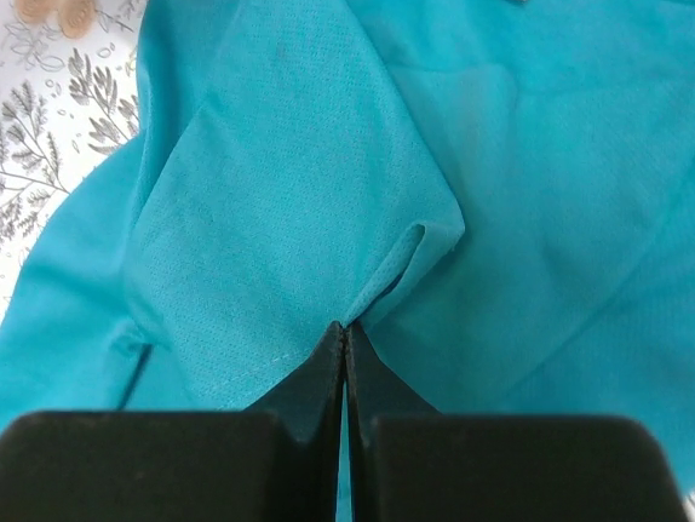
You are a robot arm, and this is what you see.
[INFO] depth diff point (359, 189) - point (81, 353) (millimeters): -51
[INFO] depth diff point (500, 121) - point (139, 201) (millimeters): -42
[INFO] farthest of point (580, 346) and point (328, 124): point (328, 124)
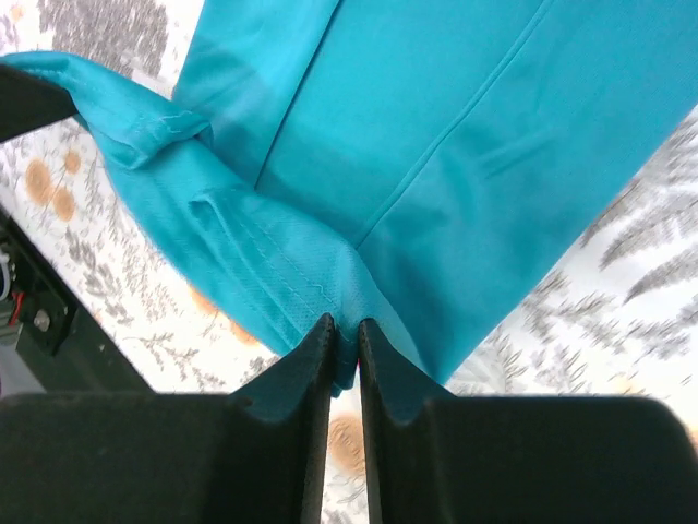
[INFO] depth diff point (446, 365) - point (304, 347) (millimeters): 115
